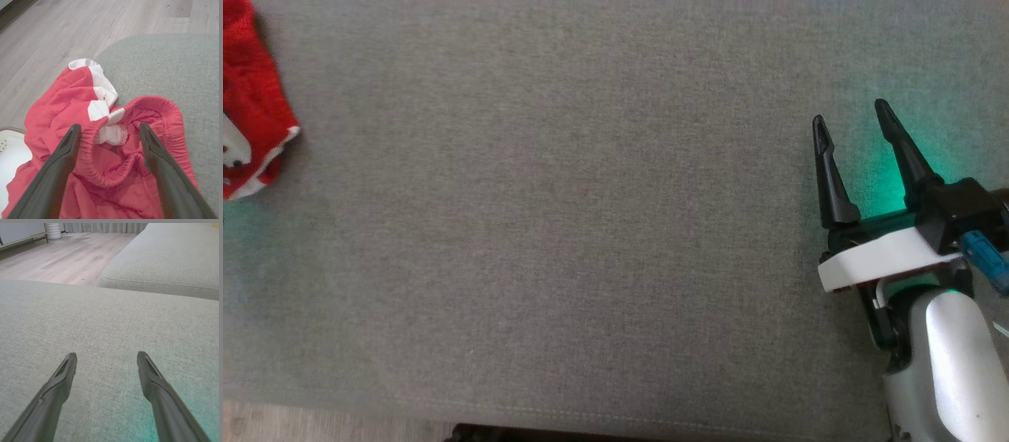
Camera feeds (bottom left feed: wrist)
**Question:** Tell me how far into the scene the point at <64, 245> sits, measured from the camera.
A: 2392 millimetres
B: 1102 millimetres
**Answer:** A

**Question:** Let me know the depth of the point at <23, 388>.
A: 66 millimetres
B: 206 millimetres
C: 116 millimetres
D: 37 millimetres
**Answer:** C

**Question:** What depth would a depth sensor at the camera report for the point at <89, 358>?
A: 243 millimetres
B: 425 millimetres
C: 139 millimetres
D: 79 millimetres
**Answer:** C

**Question:** Say how far the point at <89, 358> is from the point at <161, 369>.
A: 64 millimetres
B: 114 millimetres
**Answer:** A

**Question:** Need depth of the point at <20, 394> from the camera.
A: 411 millimetres
B: 112 millimetres
C: 787 millimetres
D: 215 millimetres
**Answer:** B

**Question:** Looking at this photo, would you say the point at <174, 284> is nearer to the camera than the point at <161, 369>?
A: No
B: Yes
**Answer:** A

**Question:** How far into the scene is the point at <155, 348>, counting from the camera?
A: 148 millimetres
B: 224 millimetres
**Answer:** A

**Question:** The point at <174, 284> to the point at <23, 388>, how far?
A: 263 millimetres
B: 401 millimetres
**Answer:** B

